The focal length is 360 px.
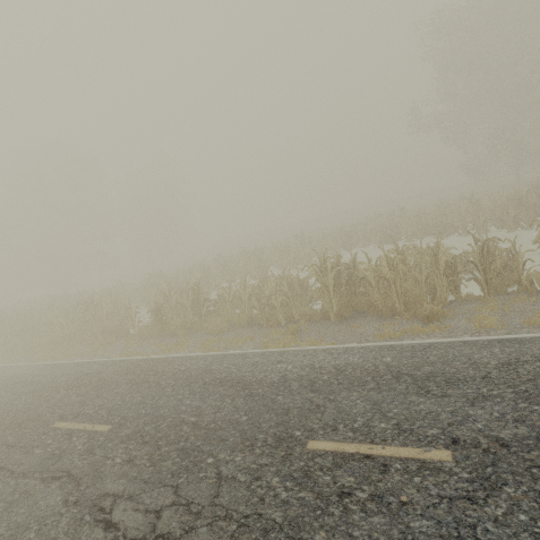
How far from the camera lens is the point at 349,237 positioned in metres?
24.6

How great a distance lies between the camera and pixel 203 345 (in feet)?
37.4

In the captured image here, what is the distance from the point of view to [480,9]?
28.2 m

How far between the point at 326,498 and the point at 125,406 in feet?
17.0

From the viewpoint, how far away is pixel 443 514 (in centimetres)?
382

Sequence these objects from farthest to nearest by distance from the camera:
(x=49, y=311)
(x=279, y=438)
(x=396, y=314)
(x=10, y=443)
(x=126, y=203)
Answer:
1. (x=126, y=203)
2. (x=49, y=311)
3. (x=396, y=314)
4. (x=10, y=443)
5. (x=279, y=438)

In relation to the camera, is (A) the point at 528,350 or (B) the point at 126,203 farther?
(B) the point at 126,203

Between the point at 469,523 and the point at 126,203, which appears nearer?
the point at 469,523

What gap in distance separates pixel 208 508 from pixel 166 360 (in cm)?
633

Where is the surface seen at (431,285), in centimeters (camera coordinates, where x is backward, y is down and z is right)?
(-1120, 43, 474)

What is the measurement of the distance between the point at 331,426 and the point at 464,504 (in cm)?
197

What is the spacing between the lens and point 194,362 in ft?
31.7

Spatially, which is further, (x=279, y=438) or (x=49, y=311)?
(x=49, y=311)

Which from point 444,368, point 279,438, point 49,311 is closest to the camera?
point 279,438

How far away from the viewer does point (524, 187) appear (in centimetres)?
3007

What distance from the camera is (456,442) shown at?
15.5ft
